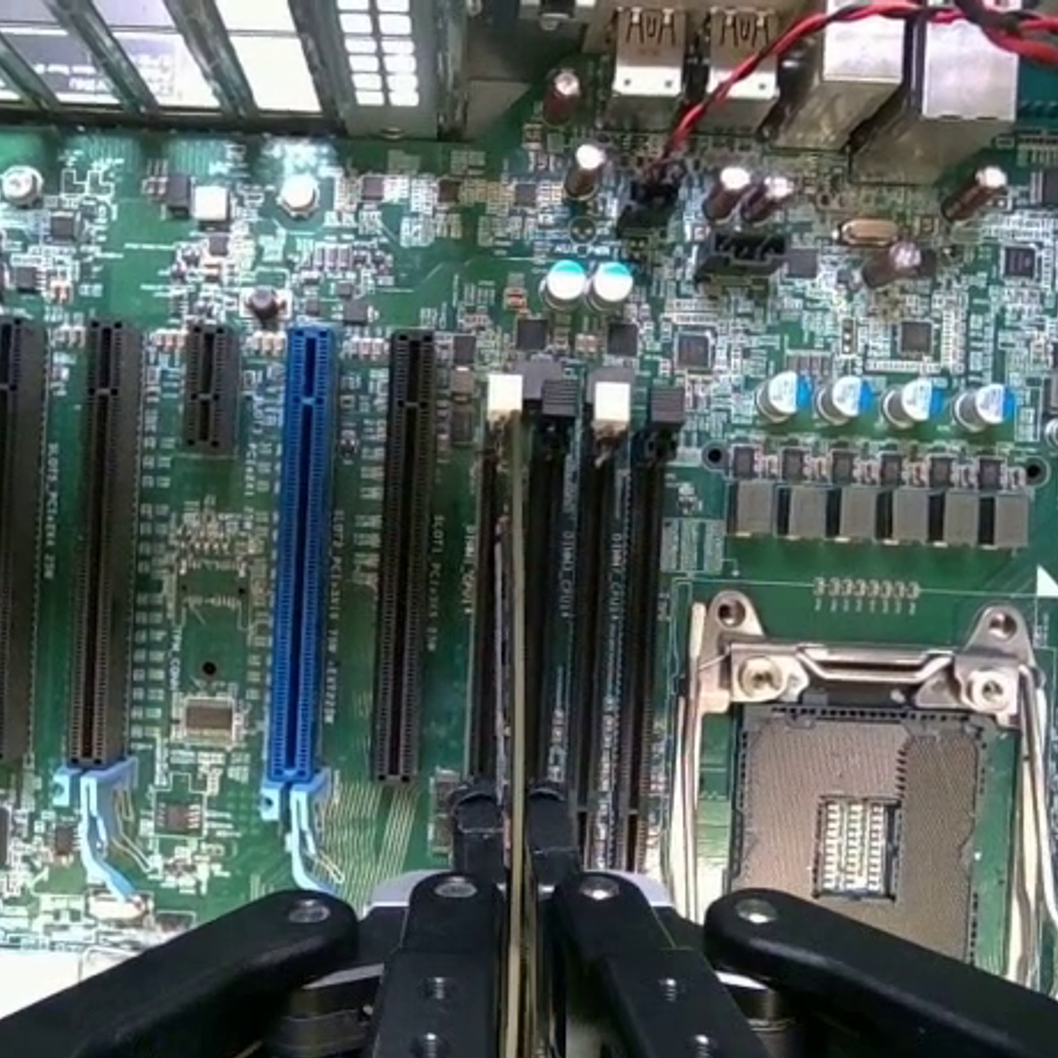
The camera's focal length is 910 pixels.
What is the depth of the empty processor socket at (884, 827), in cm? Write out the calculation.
Physical size ≈ 4.8 cm
Edges: (738, 812), (972, 837)
Apparent size = √((972 - 738)² + (837 - 812)²) = 235 px
Depth = focal length × physical size / apparent size = 910 × 4.8 / 235 = 18.6 cm
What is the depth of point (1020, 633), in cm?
18.4
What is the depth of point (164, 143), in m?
0.188
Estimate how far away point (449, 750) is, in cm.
18.7
